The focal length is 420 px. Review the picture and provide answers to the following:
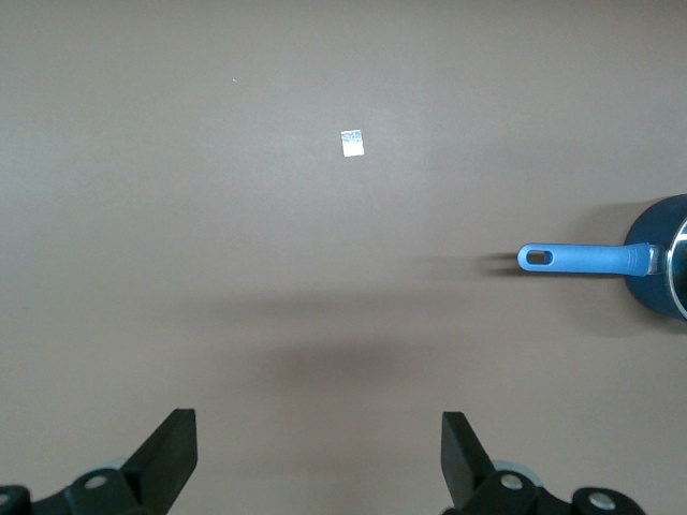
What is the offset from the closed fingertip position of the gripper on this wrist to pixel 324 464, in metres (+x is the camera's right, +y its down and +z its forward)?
(-0.020, 0.212, 0.398)

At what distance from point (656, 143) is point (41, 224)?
774 mm

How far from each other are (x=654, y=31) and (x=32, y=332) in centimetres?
85.5

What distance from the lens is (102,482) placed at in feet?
0.339

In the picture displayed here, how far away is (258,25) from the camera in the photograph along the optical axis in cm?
48.6

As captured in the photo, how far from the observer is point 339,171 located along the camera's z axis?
510 millimetres

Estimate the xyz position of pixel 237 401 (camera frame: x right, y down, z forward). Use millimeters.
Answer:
(-144, 185, 548)

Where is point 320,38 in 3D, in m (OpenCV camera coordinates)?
(-0.031, -0.265, 0.489)

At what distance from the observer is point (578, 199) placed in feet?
1.719

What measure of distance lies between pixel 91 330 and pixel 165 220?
175mm

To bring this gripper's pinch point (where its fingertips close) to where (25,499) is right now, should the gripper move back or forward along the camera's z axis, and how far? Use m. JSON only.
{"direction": "back", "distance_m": 0.066}

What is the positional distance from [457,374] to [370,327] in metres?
0.133

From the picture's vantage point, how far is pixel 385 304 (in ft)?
1.753

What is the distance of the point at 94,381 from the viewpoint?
54.0 cm

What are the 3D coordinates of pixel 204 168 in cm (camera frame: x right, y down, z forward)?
(-17.4, -11.4, 50.7)

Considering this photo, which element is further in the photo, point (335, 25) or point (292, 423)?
point (292, 423)

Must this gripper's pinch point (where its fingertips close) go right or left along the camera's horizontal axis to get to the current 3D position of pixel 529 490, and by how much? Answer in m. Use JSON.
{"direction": "right", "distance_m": 0.055}

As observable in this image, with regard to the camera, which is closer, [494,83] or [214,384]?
[494,83]

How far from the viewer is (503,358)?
21.57 inches

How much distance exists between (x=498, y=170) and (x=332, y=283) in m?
0.251

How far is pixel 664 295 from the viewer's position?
0.474 meters

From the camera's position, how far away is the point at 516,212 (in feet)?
1.715

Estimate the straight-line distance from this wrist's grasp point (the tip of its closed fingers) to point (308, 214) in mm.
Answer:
374

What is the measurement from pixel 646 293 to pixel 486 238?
0.670 ft
